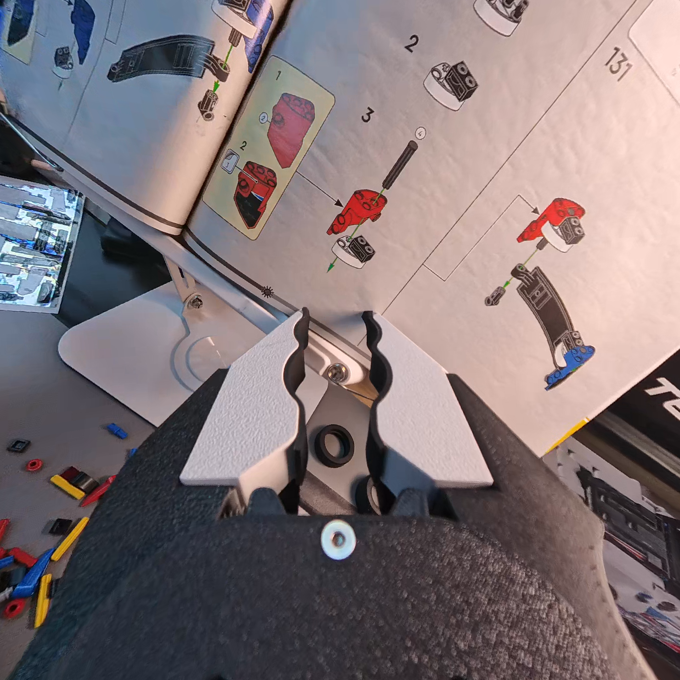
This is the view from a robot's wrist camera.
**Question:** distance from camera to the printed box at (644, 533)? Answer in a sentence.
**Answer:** Seen from the camera, the printed box at (644, 533) lies at a depth of 220 millimetres.

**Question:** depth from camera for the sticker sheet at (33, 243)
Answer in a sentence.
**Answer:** The camera is separated from the sticker sheet at (33, 243) by 289 millimetres.

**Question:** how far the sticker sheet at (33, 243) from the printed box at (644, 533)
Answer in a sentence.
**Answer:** The straight-line distance between the sticker sheet at (33, 243) and the printed box at (644, 533) is 602 millimetres.

